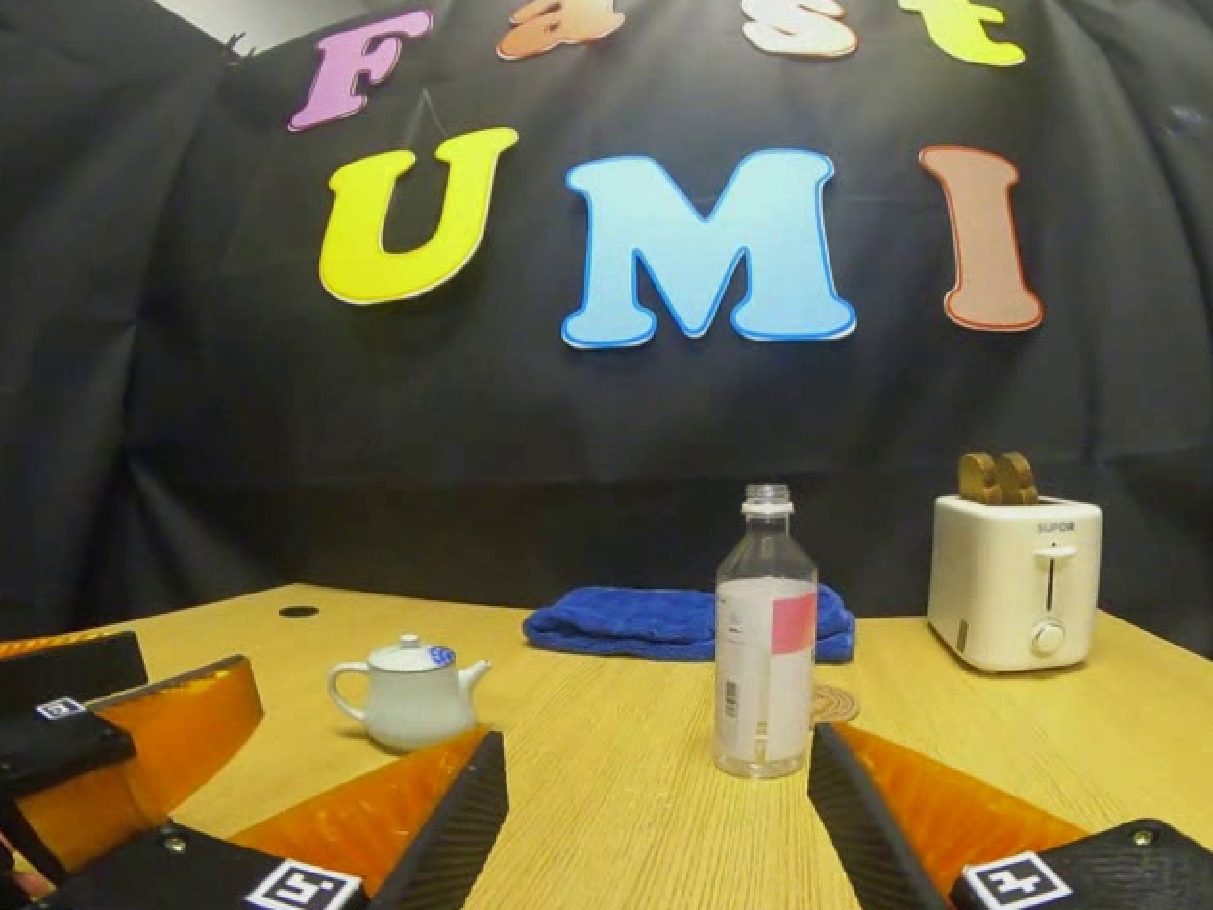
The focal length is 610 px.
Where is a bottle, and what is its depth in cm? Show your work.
Position in the image: (771, 572)
Edges: (715, 629), (813, 630)
Span in pixels = √((813 − 715)² + (630 − 629)²) = 98 px
True span ≈ 5.5 cm
Depth = focal length × true span ÷ span in pixels = 610 × 5.5 ÷ 98 = 34.2 cm
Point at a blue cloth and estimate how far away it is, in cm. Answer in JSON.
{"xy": [610, 620], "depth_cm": 60.0}
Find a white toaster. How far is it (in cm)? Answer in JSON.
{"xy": [1010, 549], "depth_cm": 44.2}
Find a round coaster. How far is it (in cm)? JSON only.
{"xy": [831, 703], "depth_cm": 43.4}
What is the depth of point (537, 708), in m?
0.435
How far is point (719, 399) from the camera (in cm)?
71.7
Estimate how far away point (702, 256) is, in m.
0.721
